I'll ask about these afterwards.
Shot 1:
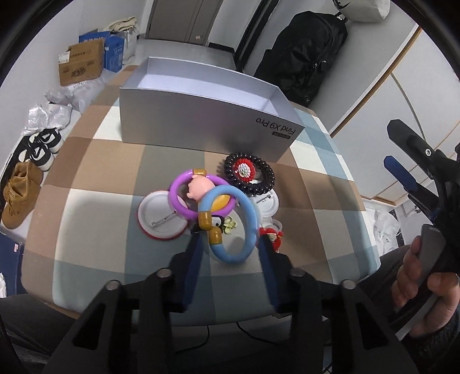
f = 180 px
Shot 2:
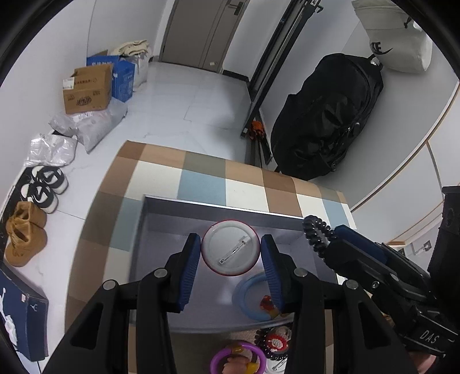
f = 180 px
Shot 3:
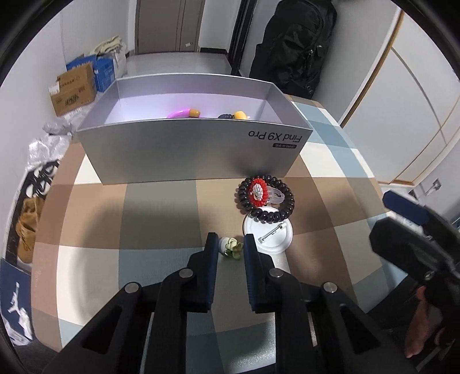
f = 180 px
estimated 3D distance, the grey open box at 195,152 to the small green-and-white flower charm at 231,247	73mm
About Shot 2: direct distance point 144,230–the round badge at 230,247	82mm
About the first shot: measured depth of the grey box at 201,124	149mm
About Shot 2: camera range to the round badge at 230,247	115mm
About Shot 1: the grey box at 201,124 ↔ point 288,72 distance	461mm
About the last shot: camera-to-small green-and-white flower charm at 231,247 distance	122mm
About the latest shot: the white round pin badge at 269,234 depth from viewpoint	133mm
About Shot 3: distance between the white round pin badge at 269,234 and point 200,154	80mm
